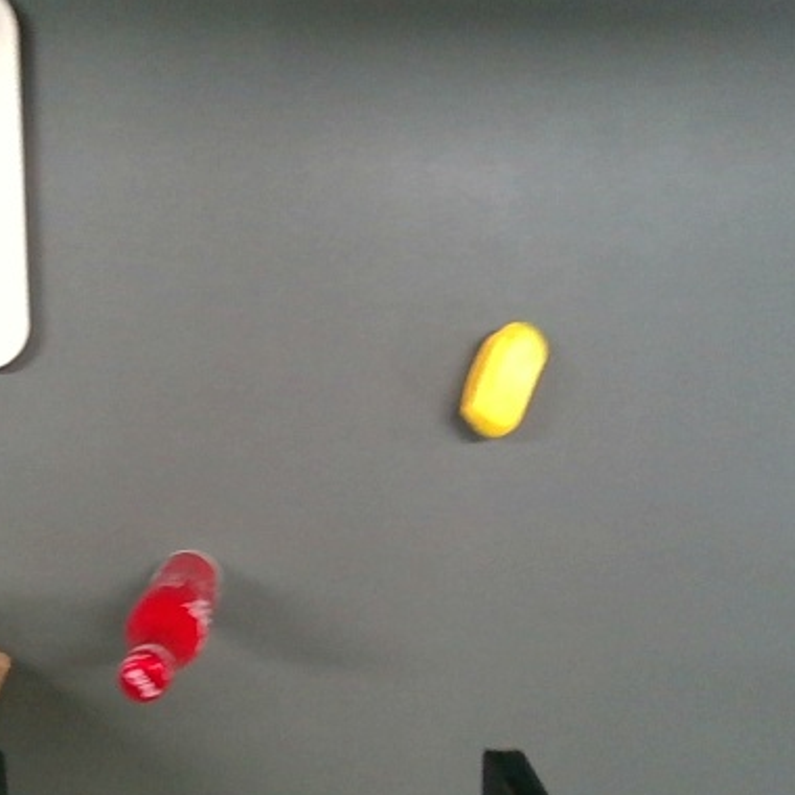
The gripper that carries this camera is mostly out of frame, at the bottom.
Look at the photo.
Distance from the jaw tips to the bottle along the approach axis? Answer: The along-axis distance from the fingertips to the bottle works out to 13.8 in.
What lateral offset separates the bottle from the gripper's fingertips? Answer: I need to move sideways to line up with the bottle, and the move is 2.5 in left.
